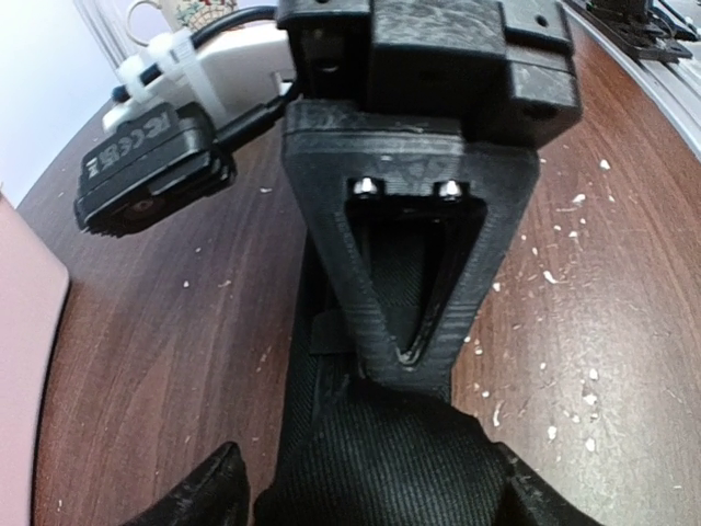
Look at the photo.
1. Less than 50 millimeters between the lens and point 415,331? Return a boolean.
false
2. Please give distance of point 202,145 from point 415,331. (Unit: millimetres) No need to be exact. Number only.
85
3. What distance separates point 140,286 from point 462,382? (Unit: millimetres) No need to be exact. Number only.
168
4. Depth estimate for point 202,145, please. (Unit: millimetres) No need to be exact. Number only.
91
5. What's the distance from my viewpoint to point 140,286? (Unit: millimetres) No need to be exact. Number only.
177
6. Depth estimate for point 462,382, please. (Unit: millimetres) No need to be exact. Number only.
112
